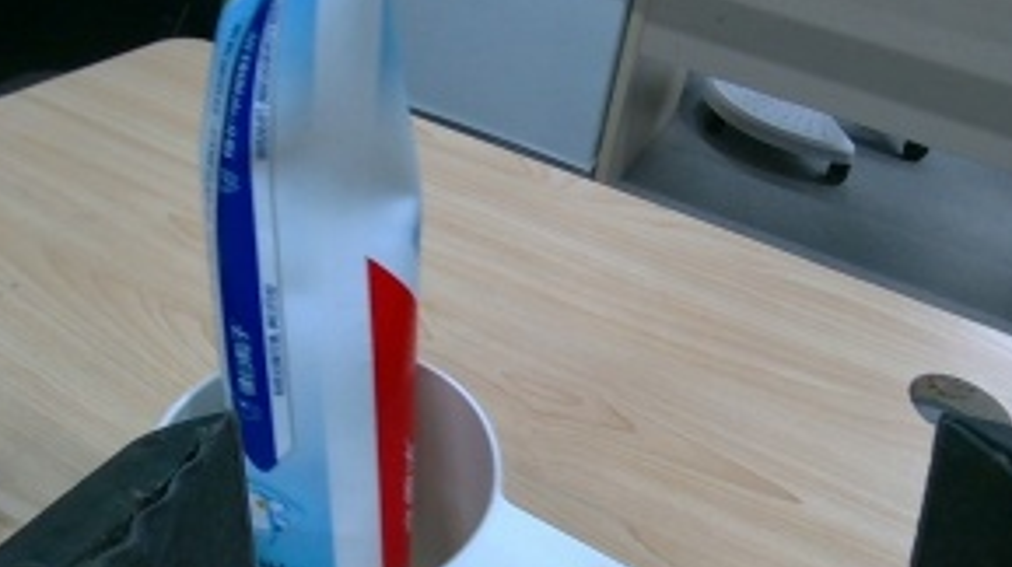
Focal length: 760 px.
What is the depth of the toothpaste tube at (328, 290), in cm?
15.9
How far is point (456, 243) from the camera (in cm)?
40.3
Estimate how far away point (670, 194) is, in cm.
174.7
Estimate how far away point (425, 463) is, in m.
0.198
